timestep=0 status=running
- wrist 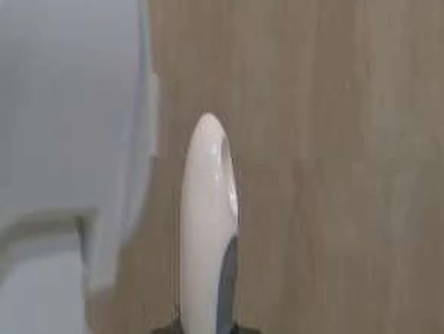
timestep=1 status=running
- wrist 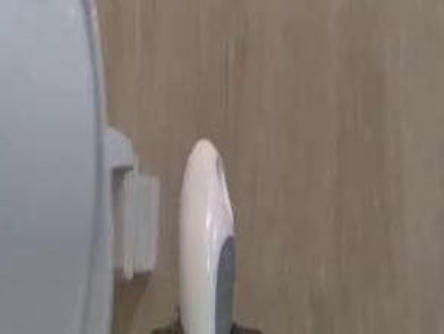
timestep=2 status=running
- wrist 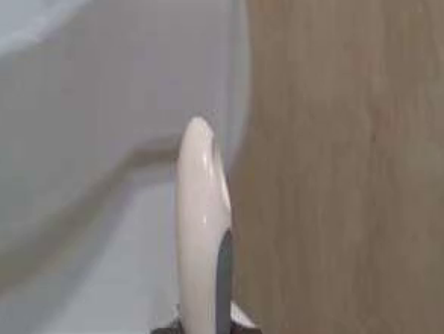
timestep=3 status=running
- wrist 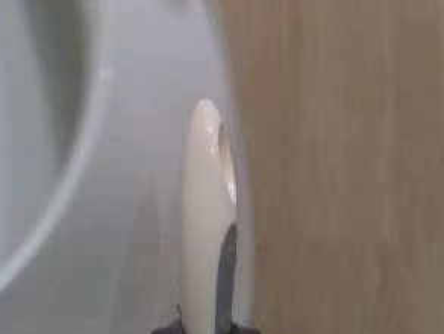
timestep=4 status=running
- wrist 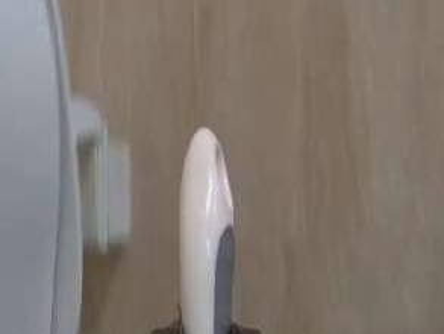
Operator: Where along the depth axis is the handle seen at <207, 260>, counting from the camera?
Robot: 18.8 centimeters
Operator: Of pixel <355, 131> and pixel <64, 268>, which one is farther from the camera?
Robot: Pixel <355, 131>
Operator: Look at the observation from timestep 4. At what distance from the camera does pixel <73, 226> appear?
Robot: 22.4 centimeters
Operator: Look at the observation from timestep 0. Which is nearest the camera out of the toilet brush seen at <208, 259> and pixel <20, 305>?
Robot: The toilet brush seen at <208, 259>
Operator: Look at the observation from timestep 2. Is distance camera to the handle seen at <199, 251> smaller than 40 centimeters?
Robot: Yep
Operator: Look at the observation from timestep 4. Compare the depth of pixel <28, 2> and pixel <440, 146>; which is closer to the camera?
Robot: Pixel <28, 2>
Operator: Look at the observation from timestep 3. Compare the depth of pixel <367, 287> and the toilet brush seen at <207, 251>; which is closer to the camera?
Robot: The toilet brush seen at <207, 251>
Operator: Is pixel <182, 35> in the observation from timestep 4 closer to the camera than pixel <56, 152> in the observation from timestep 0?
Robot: Nope
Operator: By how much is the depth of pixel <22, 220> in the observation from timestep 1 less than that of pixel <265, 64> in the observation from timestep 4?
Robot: 31.0 centimeters
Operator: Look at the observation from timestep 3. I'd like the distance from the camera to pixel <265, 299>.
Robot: 58.6 centimeters
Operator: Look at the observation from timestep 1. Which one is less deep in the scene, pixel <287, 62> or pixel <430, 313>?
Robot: Pixel <430, 313>
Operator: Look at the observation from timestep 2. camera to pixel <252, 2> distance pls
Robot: 66.1 centimeters
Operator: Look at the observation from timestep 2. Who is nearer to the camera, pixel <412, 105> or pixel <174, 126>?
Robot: Pixel <174, 126>
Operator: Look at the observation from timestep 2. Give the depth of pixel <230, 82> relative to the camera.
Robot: 30.7 centimeters
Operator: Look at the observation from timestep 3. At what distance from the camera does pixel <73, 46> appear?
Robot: 22.2 centimeters
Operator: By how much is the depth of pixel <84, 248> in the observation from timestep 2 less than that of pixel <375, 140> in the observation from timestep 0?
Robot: 27.5 centimeters
